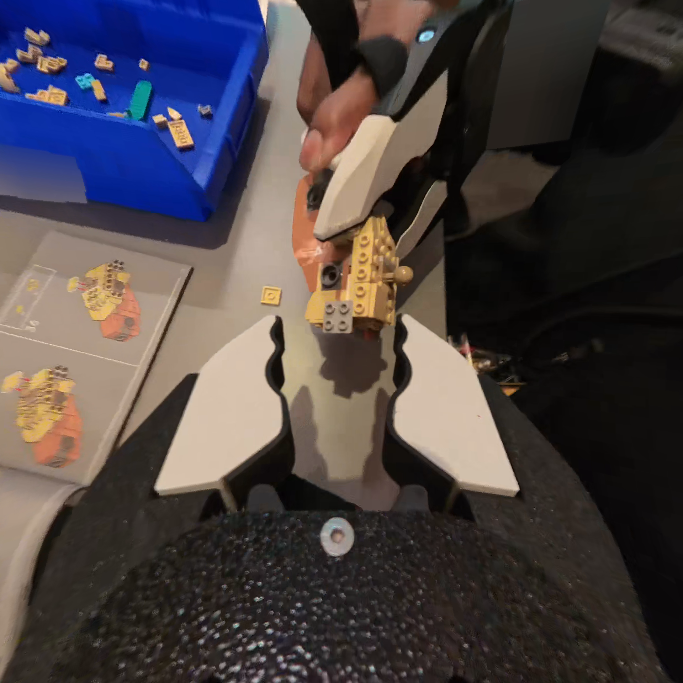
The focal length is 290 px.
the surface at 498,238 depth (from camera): 29.7 cm
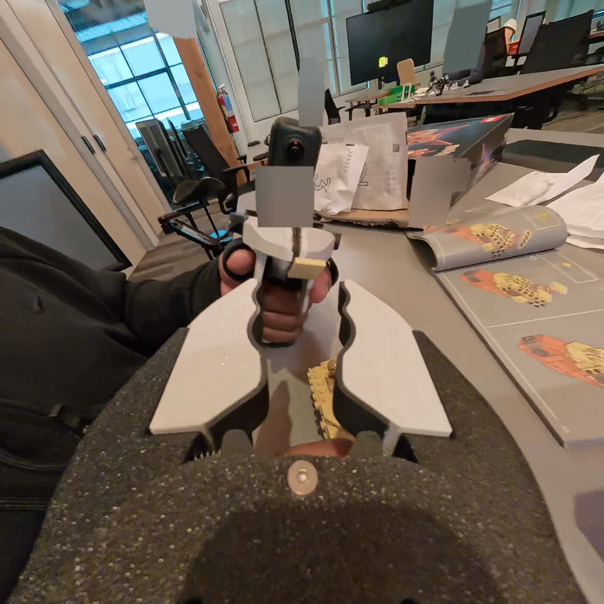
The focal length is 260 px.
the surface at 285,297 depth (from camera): 21.4 cm
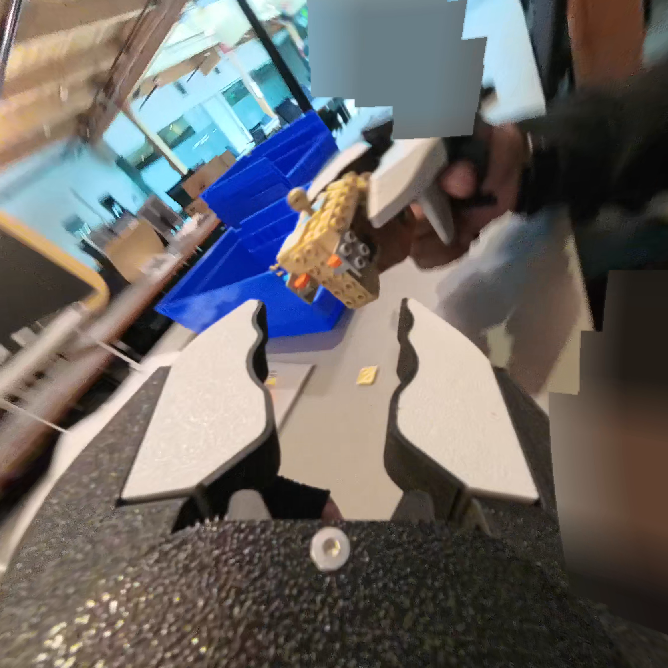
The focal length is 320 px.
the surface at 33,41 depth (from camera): 387.9 cm
